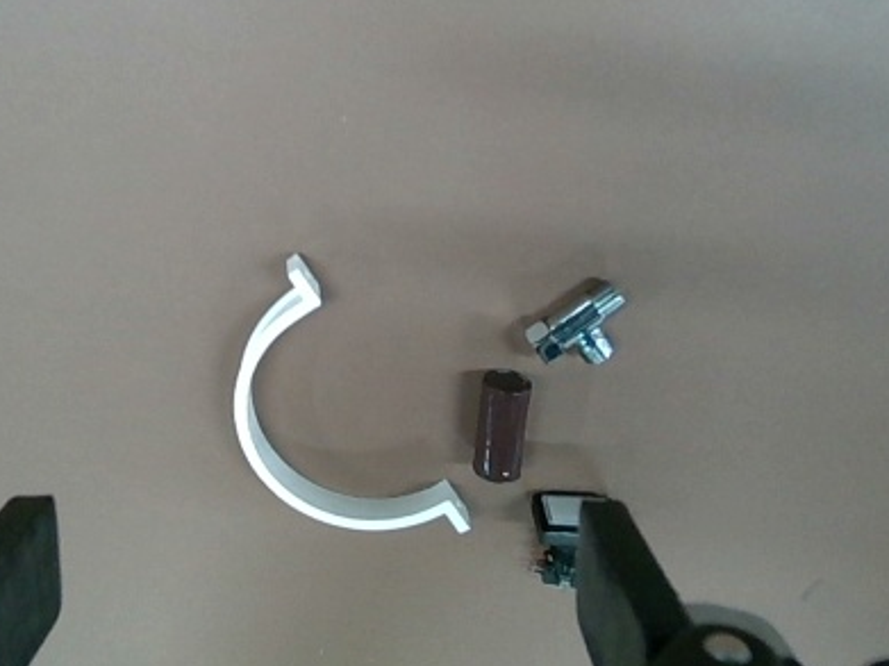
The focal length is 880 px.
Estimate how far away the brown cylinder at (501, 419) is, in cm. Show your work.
True size ≈ 6.8 cm
Edges: (495, 483), (507, 372)
Size in the image = √((507 - 495)² + (483 - 372)²) = 112 px
Distance from the camera = focal length × true size / size in the image = 880 × 6.8 / 112 = 53.4 cm
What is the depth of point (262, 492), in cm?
55.2
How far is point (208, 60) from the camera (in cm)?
47.8
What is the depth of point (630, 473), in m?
0.554
